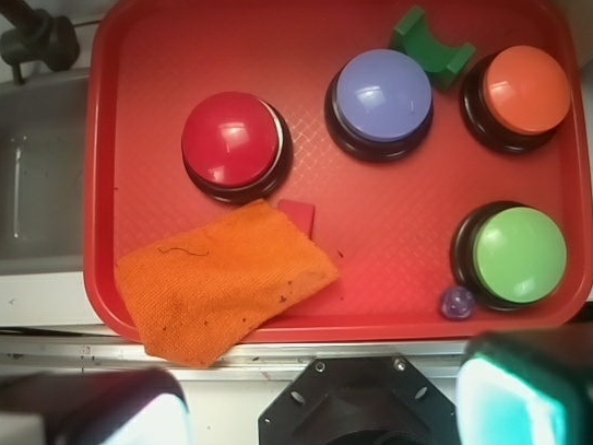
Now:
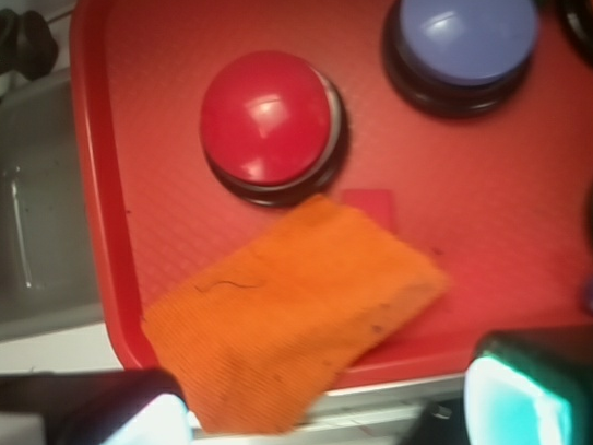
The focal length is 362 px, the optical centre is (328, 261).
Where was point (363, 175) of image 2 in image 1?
[296, 191]
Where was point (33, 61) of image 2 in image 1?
[58, 57]
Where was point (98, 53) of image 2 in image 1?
[114, 63]
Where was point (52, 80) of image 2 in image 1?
[72, 75]
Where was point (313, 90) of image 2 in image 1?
[269, 125]
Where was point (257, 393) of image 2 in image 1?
[189, 334]
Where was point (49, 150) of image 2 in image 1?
[60, 129]
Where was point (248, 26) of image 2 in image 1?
[232, 67]
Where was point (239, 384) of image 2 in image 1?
[178, 326]
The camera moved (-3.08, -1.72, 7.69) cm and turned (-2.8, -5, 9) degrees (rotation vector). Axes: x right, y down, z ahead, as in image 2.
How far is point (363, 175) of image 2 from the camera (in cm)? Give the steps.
Same point in image 1: (296, 191)
Lens distortion: small
With the camera's turn undone = (296, 191) rotated by (2.8, 5, -9) degrees = (315, 176)
Disparity in x = 315 - 363 = -48 px
Pixels from centre = 315 - 328 = -13 px
Depth = (focal length * move right - pixels from centre * move ahead) / disparity = (362 * (-3.08) - (-13) * 7.69) / (-48) = (-1114.96 - (-99.97)) / (-48) = -1014.99 / (-48) = 21.1 cm
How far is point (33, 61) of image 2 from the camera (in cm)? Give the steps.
Same point in image 1: (58, 57)
Lens distortion: too large to triangulate
Depth by eye ~ 22.7 cm
